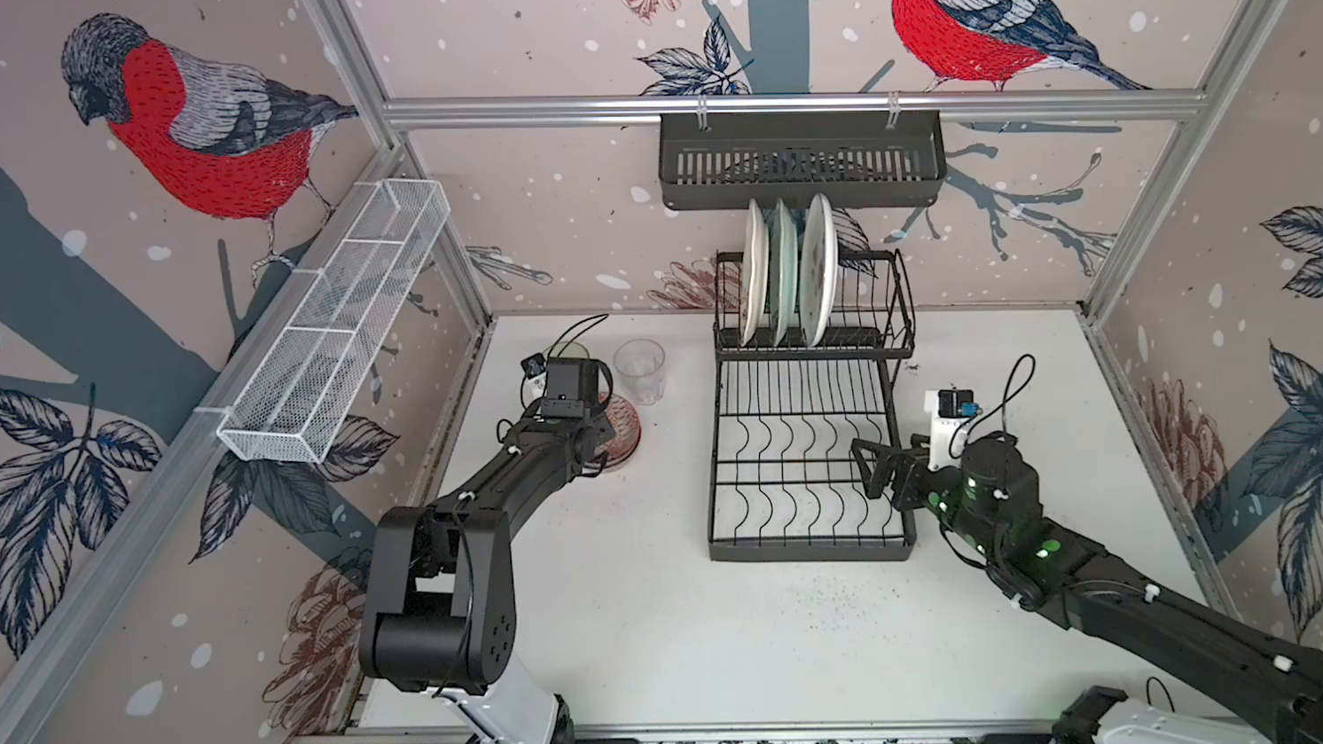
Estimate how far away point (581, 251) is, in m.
1.172
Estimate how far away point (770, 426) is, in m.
1.039
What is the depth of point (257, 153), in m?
0.752
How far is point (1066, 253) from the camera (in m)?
1.183
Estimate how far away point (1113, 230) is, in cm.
114.4
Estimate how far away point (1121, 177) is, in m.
1.062
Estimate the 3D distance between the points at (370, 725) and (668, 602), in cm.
38.5
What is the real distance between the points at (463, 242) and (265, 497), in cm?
54.9
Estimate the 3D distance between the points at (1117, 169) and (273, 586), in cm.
132.6
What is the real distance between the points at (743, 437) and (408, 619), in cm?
61.0
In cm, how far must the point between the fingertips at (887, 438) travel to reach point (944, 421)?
11.5
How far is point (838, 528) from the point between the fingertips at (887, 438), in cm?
18.3
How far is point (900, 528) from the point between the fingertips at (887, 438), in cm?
18.8
